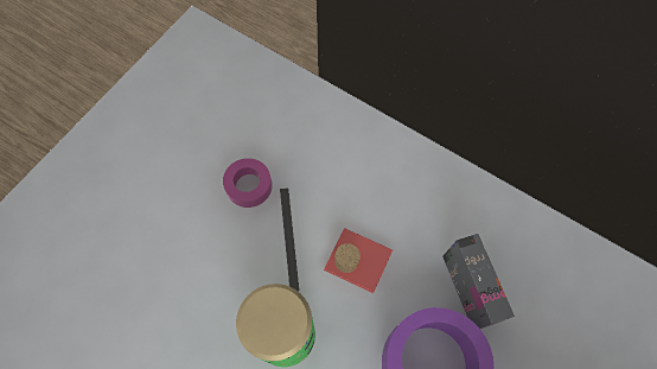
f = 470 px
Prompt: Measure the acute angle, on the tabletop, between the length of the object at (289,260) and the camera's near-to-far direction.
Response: about 8 deg

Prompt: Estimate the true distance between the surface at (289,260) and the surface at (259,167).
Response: about 4.7 in

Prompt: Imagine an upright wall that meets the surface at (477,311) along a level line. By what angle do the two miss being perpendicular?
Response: about 90 deg

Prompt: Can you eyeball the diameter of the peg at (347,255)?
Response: about 1.1 in

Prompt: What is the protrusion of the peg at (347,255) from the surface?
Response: about 0.9 in

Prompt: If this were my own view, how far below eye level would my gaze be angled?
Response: about 66 deg

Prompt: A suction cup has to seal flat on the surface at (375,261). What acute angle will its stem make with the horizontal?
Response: about 90 deg

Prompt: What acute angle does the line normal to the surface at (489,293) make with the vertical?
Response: about 0 deg

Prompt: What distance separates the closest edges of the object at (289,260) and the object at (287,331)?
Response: about 0.6 in

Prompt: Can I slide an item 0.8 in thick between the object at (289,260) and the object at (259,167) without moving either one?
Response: no

